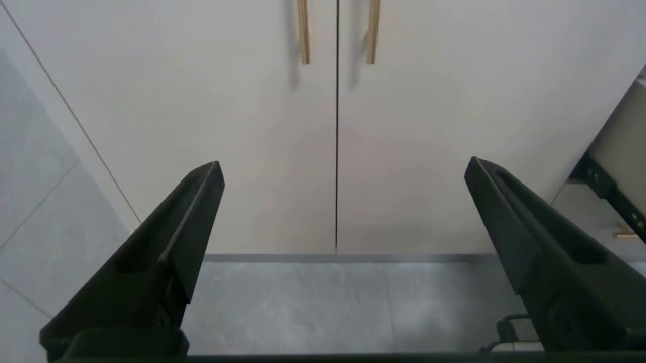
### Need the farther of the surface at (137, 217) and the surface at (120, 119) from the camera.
The surface at (137, 217).

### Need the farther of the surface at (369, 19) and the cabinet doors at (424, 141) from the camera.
The cabinet doors at (424, 141).

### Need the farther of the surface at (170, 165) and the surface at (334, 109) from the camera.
The surface at (170, 165).

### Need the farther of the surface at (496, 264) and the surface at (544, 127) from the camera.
The surface at (496, 264).

